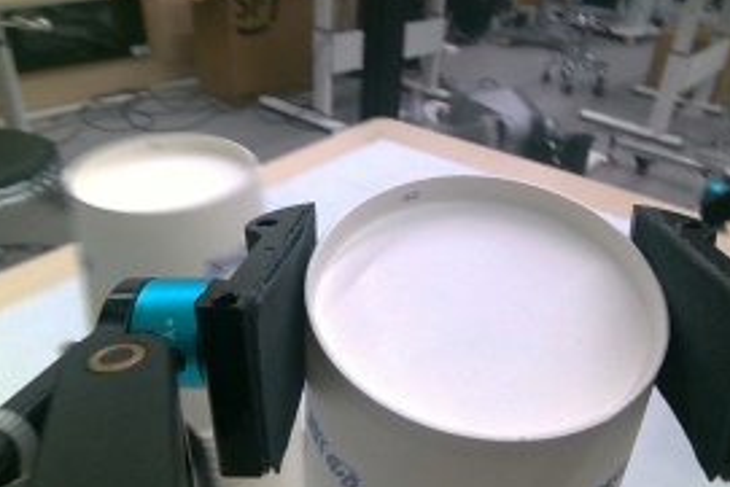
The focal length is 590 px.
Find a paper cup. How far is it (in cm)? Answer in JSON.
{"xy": [486, 302], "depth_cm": 8.5}
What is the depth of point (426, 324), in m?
0.08
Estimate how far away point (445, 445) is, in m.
0.07
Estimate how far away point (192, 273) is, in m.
0.16
